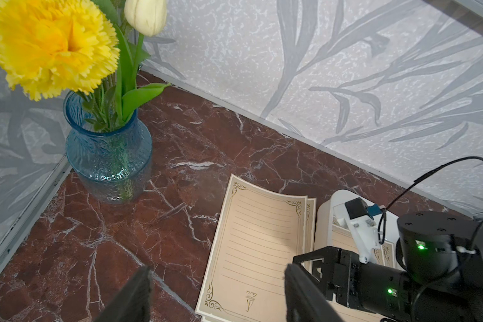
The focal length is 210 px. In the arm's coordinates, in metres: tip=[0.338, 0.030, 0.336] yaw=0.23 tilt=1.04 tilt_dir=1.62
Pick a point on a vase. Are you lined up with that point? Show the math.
Vase: at (110, 158)
Going straight down, the gripper lands at: (161, 287)
Offset right in the picture ≈ -0.097 m
Offset up in the picture ≈ 0.141 m
Picture right, in the arm's axes = (cos(yaw), sin(yaw)) = (cos(0.23), sin(0.23)) = (0.974, 0.228)
Picture up, in the arm's axes = (-sin(yaw), cos(yaw)) = (-0.228, 0.974)
Move = offset right × picture right + offset up × picture up = -0.097 × (0.974, 0.228) + 0.141 × (-0.228, 0.974) = (-0.127, 0.115) m
Target = tip + move = (0.338, 0.030) + (-0.127, 0.115) = (0.211, 0.145) m
Distance to move = √((-0.127)² + 0.115²) = 0.171 m
Lined up (within 0.02 m)? 0.171 ≥ 0.02, so no
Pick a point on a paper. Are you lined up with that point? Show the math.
Paper: at (258, 240)
Going straight down, the gripper lands at: (161, 287)
Offset right in the picture ≈ 0.187 m
Offset up in the picture ≈ 0.081 m
Picture right, in the arm's axes = (cos(yaw), sin(yaw)) = (cos(0.23), sin(0.23)) = (0.974, 0.228)
Picture up, in the arm's axes = (-sin(yaw), cos(yaw)) = (-0.228, 0.974)
Move = offset right × picture right + offset up × picture up = 0.187 × (0.974, 0.228) + 0.081 × (-0.228, 0.974) = (0.164, 0.122) m
Target = tip + move = (0.338, 0.030) + (0.164, 0.122) = (0.502, 0.152) m
Distance to move = √(0.164² + 0.122²) = 0.204 m
Lined up (within 0.02 m)? 0.204 ≥ 0.02, so no
